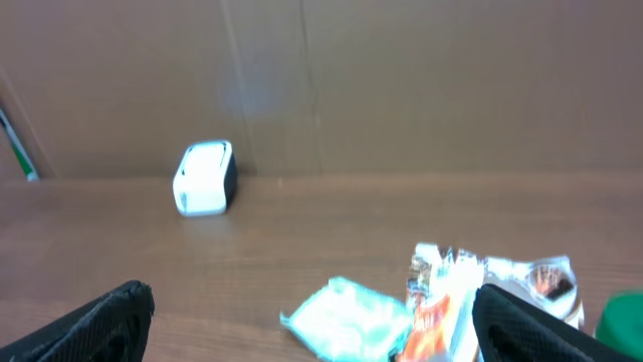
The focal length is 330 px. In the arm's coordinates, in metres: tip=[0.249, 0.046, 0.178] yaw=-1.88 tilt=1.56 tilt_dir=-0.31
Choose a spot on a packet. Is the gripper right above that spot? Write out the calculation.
Packet: at (352, 323)
Going straight down, the gripper lands: below the picture
Offset right in the picture ≈ 0.009 m
Offset up in the picture ≈ 0.136 m
Picture right, in the arm's axes = (cos(yaw), sin(yaw)) = (cos(-1.88), sin(-1.88)) = (-0.304, -0.953)
Picture up, in the arm's axes = (-sin(yaw), cos(yaw)) = (0.953, -0.304)
Move = offset right · picture right + offset up · picture up = 0.009 · (-0.304, -0.953) + 0.136 · (0.953, -0.304) = (0.127, -0.050) m
Goal = tip + move = (0.249, 0.046) + (0.127, -0.050) = (0.376, -0.004) m
Length of the move = √(0.127² + (-0.050)²) = 0.136 m
Lined up (within 0.02 m)? 0.136 ≥ 0.02, so no
